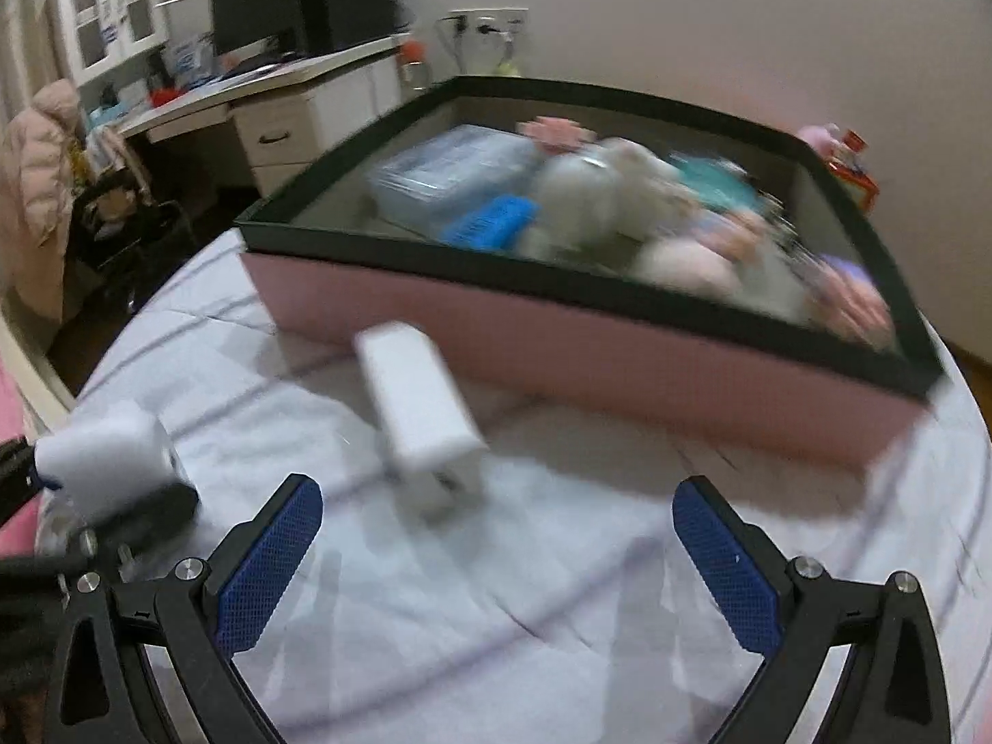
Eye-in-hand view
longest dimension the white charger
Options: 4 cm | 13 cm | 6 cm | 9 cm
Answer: 6 cm
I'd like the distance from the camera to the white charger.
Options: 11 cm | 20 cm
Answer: 11 cm
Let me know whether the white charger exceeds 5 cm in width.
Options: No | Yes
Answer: No
